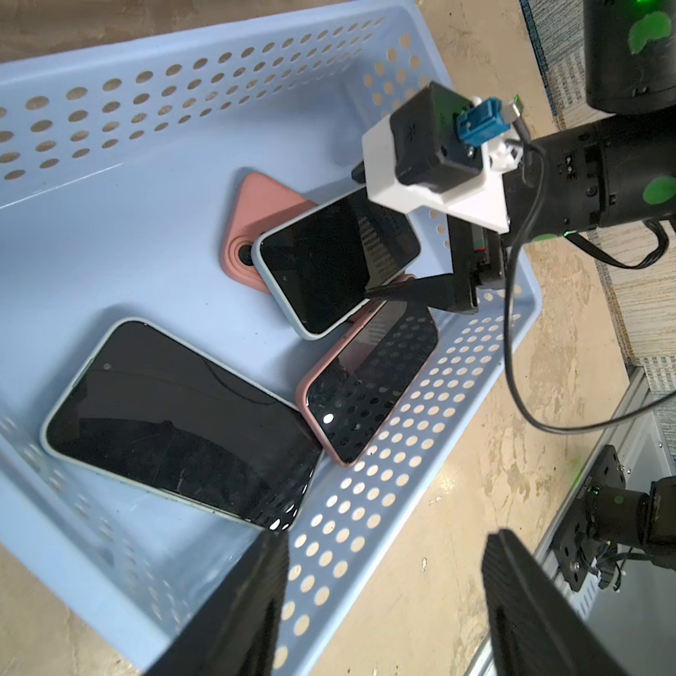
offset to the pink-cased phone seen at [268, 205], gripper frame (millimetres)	84 left, 41 up, 212 forward
